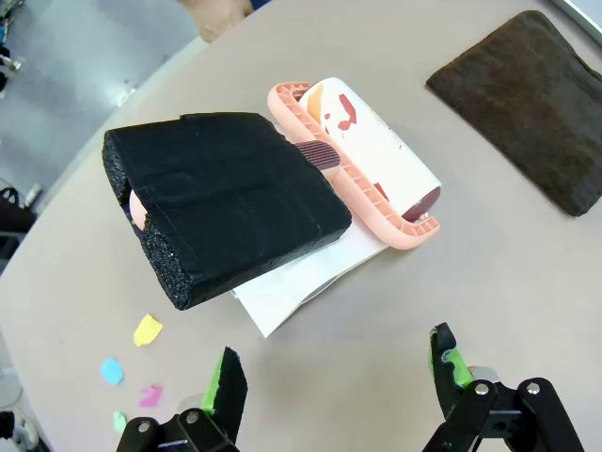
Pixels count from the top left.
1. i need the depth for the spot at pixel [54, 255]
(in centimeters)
It's roughly 31.2 centimeters from the lens.
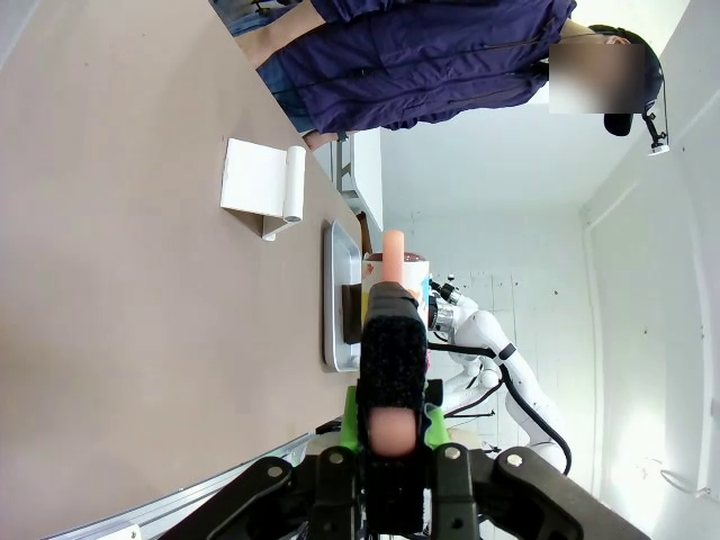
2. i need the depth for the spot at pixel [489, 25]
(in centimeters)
It's roughly 73.4 centimeters from the lens.
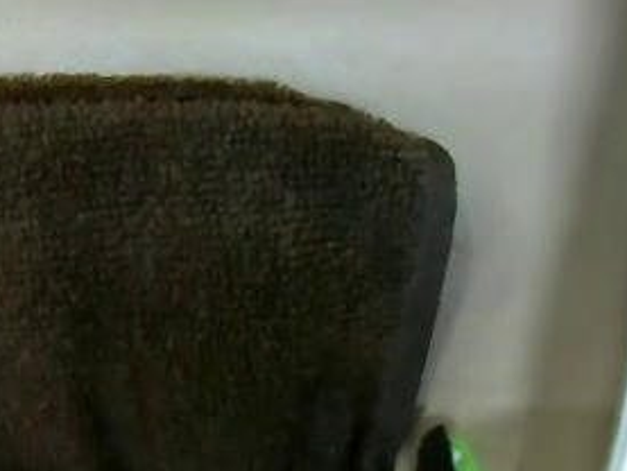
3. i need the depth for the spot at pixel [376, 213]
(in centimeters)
It's roughly 13.9 centimeters from the lens.
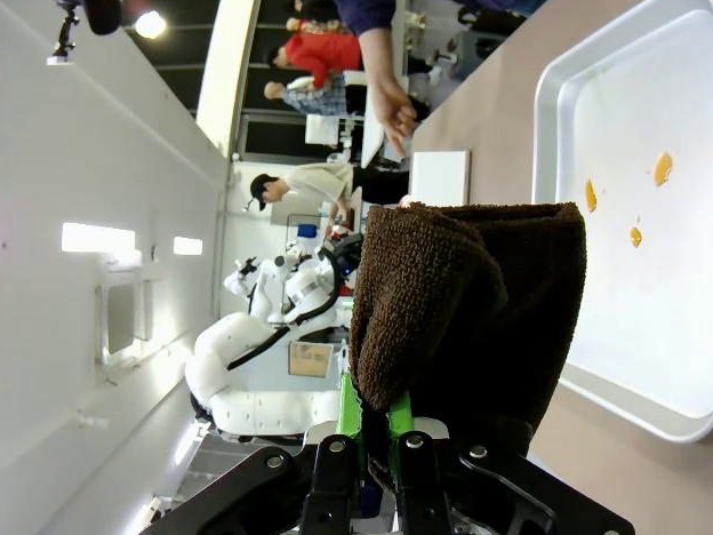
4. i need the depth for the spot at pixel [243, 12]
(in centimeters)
It's roughly 556.4 centimeters from the lens.
